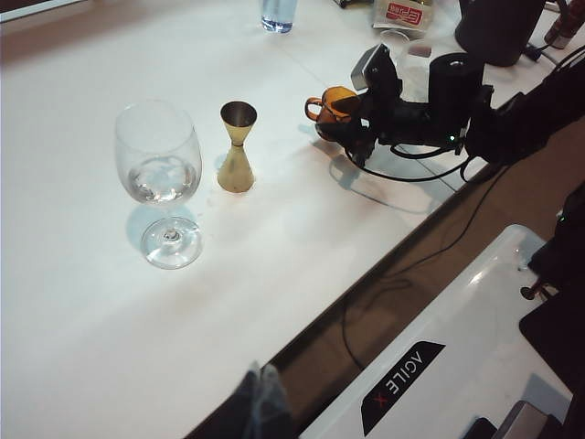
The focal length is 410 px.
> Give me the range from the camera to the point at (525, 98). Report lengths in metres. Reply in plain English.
The distance from the camera to the point at (525, 98) is 0.466 metres.
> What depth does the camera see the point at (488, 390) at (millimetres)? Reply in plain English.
Relative to the camera, the point at (488, 390) sits at a depth of 512 millimetres.
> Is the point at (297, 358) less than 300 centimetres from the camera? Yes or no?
Yes
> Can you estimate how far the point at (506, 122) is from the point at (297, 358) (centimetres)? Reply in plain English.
In the real scene, the point at (297, 358) and the point at (506, 122) are separated by 103.3 centimetres, point to point.
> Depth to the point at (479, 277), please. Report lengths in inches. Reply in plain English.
From the viewpoint of this photo, the point at (479, 277) is 23.6 inches away.
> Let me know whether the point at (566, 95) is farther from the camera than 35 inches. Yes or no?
No
